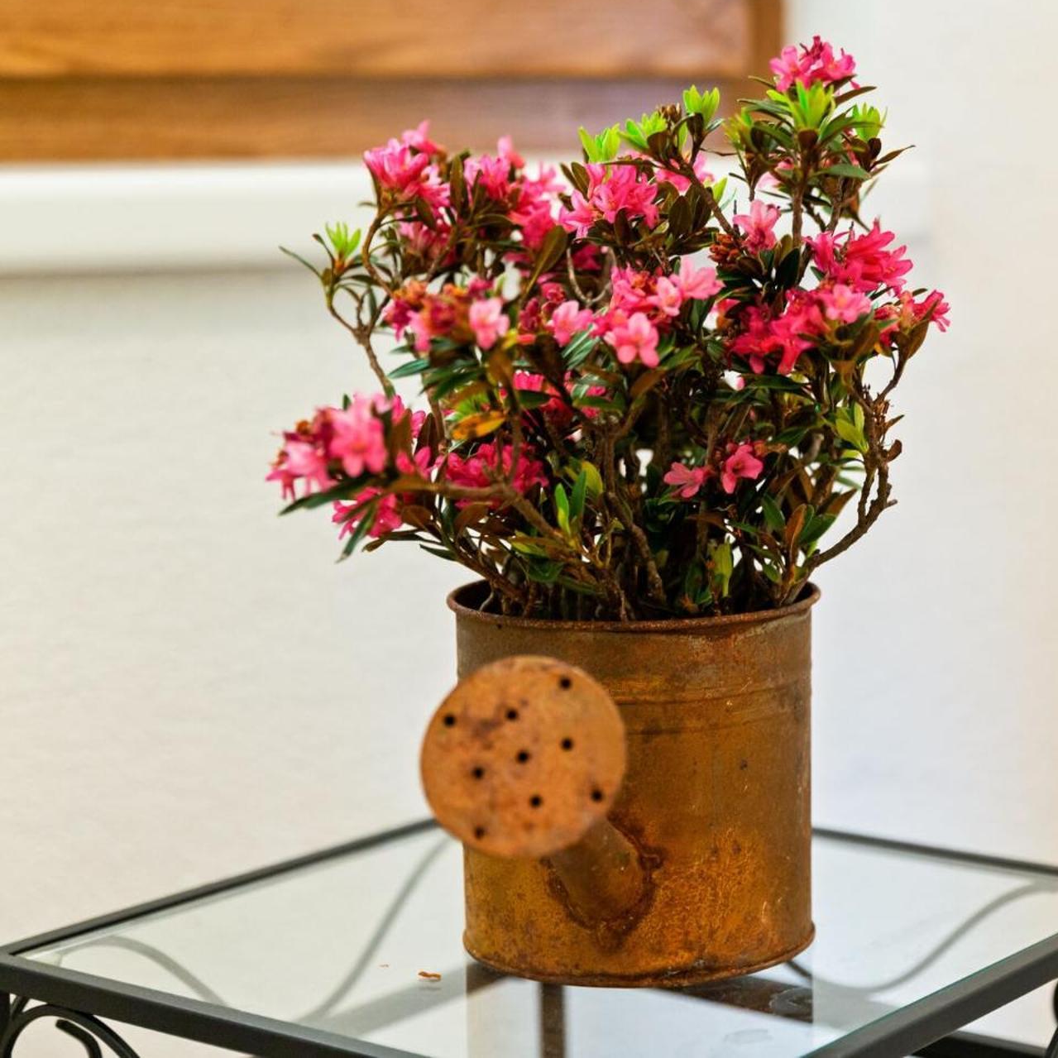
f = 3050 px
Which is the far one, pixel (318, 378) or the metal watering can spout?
pixel (318, 378)
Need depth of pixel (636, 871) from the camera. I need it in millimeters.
around 1110 mm
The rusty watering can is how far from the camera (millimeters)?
around 1113 mm
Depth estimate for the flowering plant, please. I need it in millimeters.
around 1055 mm
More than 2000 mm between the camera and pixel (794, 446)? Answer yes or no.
no
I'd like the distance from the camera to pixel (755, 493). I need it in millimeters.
around 1149 mm
